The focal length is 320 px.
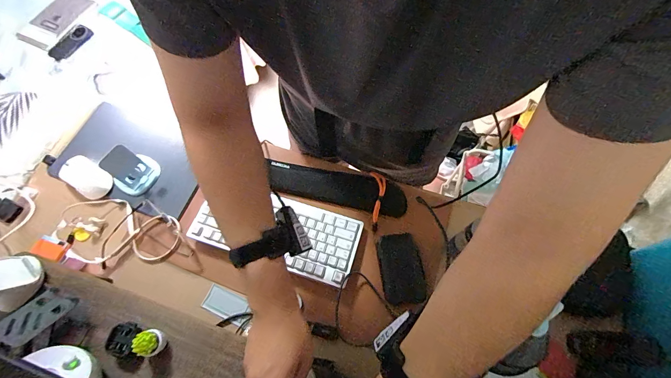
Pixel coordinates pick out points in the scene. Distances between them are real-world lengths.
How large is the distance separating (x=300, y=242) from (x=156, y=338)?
0.245m

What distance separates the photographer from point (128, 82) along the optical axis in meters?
0.995

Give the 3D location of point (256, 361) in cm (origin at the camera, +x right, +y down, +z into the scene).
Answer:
(-8.9, 19.5, 36.0)

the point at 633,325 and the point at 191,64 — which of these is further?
the point at 633,325

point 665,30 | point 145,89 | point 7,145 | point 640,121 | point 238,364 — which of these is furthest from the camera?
point 145,89

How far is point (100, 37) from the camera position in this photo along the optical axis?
1031mm

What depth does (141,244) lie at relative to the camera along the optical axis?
624 millimetres

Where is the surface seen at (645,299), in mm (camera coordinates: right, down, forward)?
(467, 166, 493)

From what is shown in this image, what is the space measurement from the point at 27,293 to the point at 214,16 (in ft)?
1.740

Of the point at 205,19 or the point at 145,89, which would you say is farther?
the point at 145,89

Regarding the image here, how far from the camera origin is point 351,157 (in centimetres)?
62.8

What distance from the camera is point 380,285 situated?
59.0 centimetres

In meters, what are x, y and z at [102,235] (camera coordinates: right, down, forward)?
(-0.467, 0.094, 0.629)

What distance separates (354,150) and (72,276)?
528mm

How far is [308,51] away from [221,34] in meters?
0.082

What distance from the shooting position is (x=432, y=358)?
317mm

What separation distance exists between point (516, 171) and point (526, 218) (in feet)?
0.132

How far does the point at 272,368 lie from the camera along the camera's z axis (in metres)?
0.359

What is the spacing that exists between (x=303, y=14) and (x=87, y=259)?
0.628 metres

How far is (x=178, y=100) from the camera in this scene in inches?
13.77

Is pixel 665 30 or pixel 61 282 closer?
pixel 665 30

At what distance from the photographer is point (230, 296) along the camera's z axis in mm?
587

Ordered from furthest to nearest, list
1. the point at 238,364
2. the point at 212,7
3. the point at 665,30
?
1. the point at 238,364
2. the point at 212,7
3. the point at 665,30
